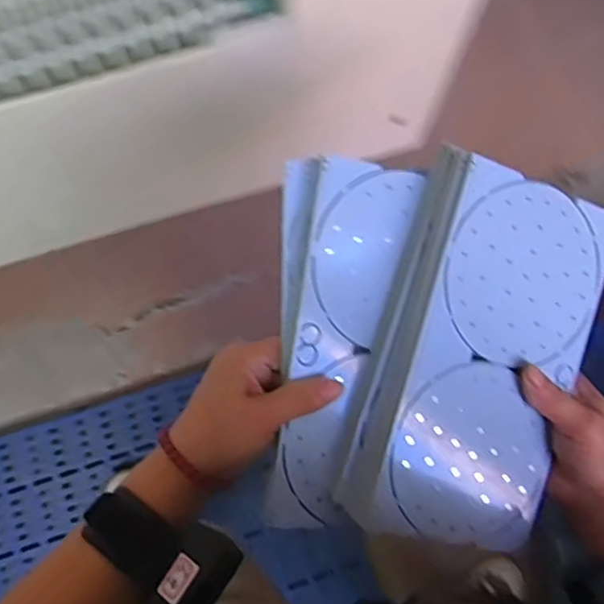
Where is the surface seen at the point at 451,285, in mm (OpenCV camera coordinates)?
(94, -10, 409)

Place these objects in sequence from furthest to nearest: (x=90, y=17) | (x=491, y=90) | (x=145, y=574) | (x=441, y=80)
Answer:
(x=491, y=90)
(x=441, y=80)
(x=90, y=17)
(x=145, y=574)

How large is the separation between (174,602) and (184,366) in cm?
102.7

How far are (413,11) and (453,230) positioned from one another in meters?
0.356

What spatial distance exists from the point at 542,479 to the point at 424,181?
0.724ft

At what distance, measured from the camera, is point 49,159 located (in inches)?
36.68

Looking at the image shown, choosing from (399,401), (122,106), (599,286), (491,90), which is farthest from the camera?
(491,90)

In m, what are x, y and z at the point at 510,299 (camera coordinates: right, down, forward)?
(0.136, -0.001, 0.425)

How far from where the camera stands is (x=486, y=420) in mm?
427

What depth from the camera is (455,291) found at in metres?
0.410

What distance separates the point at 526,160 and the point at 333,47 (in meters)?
1.023

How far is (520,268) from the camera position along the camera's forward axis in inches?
16.76

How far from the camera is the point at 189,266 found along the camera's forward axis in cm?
141.2

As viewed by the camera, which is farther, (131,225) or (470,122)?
(470,122)

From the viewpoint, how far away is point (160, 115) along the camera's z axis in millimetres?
916

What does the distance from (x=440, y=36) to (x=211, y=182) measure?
16.82 inches

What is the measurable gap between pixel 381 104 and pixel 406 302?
0.445 meters

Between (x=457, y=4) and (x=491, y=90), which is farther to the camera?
(x=491, y=90)

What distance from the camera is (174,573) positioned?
351mm

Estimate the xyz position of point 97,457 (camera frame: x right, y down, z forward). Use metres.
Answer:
(-0.422, 0.319, 1.288)

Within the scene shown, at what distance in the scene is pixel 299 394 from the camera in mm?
394

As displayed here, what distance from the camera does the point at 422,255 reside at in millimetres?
416

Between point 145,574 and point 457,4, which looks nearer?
point 145,574
